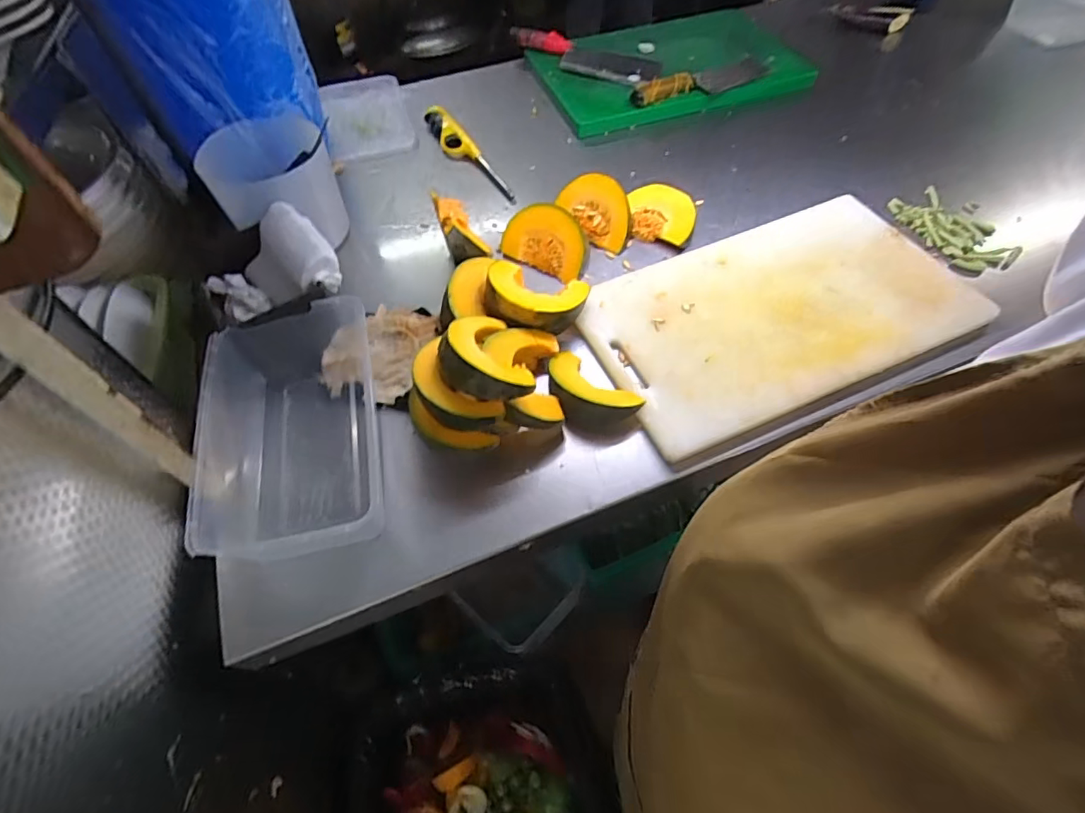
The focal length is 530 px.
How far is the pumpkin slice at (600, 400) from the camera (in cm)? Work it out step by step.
Endpoints: (548, 361), (634, 415)
True size: about 10.7 cm
Size in pixels = sqrt((634 - 548)^2 + (415 - 361)^2) = 102 px
Depth = focal length * true size / size in pixels = 530 * 10.7 / 102 = 55.6 cm
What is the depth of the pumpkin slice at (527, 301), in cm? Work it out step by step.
Endpoints: (485, 282), (582, 309)
True size: about 11.6 cm
Size in pixels = sqrt((582 - 485)^2 + (309 - 282)^2) = 101 px
Depth = focal length * true size / size in pixels = 530 * 11.6 / 101 = 60.9 cm
